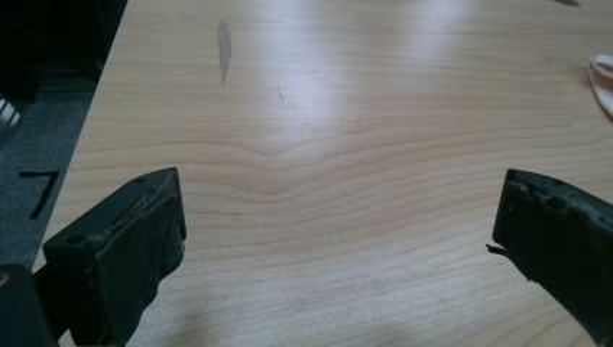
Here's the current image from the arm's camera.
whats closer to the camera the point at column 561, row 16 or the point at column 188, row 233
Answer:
point at column 188, row 233
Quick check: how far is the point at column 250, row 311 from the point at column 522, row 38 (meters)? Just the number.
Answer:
0.373
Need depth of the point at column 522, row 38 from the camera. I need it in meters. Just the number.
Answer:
0.321
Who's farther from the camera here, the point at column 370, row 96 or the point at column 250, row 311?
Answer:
point at column 370, row 96
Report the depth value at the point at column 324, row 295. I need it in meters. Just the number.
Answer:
0.117
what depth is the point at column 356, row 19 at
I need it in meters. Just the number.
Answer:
0.292
